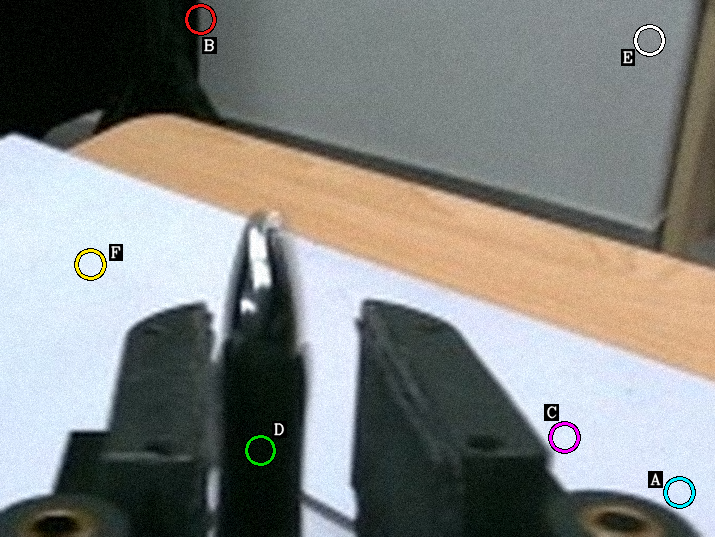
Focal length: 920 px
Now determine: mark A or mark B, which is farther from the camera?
mark B
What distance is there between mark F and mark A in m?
0.227
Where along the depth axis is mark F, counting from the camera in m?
0.363
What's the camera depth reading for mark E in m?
1.328
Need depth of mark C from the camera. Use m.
0.279
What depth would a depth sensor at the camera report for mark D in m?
0.087
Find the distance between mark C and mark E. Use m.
1.153
